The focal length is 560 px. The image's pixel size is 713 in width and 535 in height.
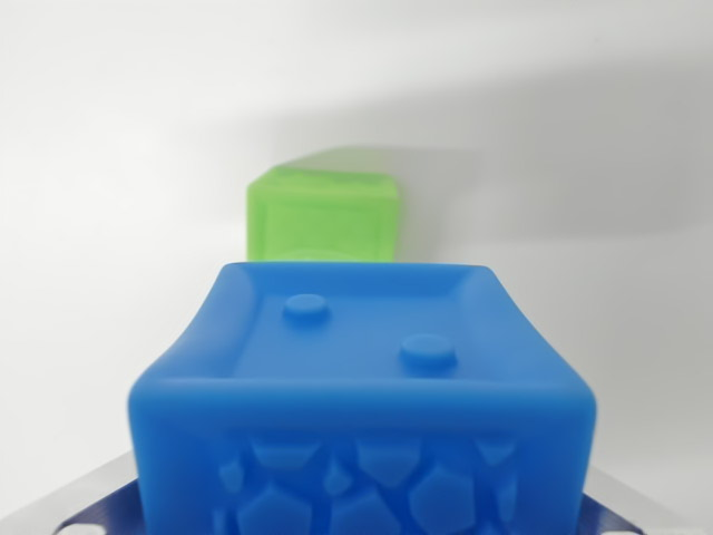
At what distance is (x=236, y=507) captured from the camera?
0.075 m

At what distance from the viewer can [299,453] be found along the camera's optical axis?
7.2 cm

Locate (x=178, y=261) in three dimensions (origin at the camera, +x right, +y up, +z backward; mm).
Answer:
(-87, 4, -264)

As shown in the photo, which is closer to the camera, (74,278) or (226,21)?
(226,21)

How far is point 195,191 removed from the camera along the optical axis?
0.834ft

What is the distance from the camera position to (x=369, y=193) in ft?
0.672

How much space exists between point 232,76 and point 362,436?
0.675 ft

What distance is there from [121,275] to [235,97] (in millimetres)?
99

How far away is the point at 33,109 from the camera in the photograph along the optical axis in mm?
246

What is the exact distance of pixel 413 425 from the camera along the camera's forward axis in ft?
0.233

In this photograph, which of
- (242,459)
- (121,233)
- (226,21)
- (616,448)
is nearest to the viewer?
(242,459)

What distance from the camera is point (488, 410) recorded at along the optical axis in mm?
71

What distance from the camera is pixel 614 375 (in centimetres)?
27.7

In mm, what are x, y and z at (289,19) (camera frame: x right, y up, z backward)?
(-31, 103, -234)

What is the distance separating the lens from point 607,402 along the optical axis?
0.922 feet

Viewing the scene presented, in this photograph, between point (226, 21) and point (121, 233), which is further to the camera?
point (121, 233)

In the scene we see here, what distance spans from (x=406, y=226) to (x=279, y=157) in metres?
0.065

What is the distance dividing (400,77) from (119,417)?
21.4 centimetres

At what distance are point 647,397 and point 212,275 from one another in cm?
22.0

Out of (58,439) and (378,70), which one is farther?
(58,439)

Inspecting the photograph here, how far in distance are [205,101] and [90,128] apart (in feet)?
0.171

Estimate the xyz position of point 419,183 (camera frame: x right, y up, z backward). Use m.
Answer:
(0.024, 0.038, -0.251)

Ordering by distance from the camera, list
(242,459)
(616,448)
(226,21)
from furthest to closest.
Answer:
(616,448), (226,21), (242,459)
